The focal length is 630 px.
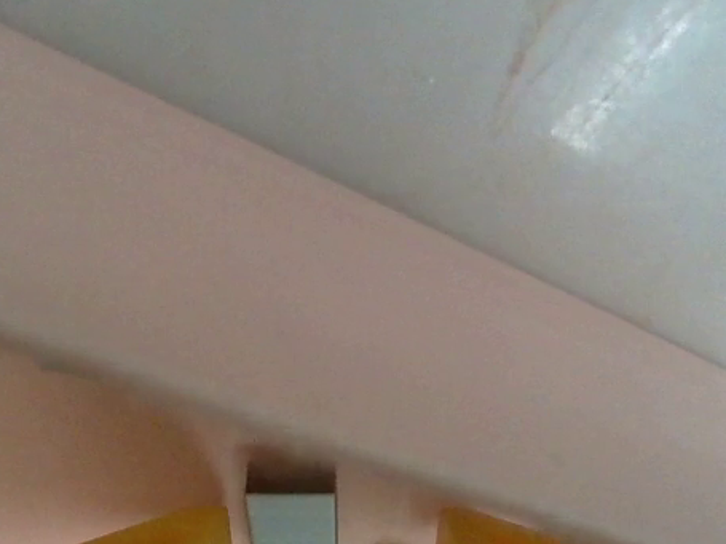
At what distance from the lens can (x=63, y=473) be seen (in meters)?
0.086

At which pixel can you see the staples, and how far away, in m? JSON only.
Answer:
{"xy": [292, 538], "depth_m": 0.089}

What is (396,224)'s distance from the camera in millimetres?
66

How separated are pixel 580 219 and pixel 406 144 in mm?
22

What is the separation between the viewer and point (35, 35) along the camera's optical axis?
0.057 metres

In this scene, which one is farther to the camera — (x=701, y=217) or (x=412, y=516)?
(x=412, y=516)

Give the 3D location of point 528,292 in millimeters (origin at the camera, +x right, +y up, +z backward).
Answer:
(18, -2, -71)

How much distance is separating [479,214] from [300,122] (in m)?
0.022

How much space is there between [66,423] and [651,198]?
0.078 m

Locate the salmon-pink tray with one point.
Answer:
(299, 315)

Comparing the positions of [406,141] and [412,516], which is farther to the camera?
[412,516]

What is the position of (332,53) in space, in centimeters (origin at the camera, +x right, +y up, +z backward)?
(-0.3, 2.0, -6.0)

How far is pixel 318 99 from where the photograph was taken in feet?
0.204

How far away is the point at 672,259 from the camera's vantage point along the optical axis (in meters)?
0.075

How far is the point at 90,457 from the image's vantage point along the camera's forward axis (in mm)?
85

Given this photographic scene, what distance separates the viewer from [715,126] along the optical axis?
6.7 centimetres

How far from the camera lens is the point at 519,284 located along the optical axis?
71mm

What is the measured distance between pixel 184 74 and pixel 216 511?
58mm
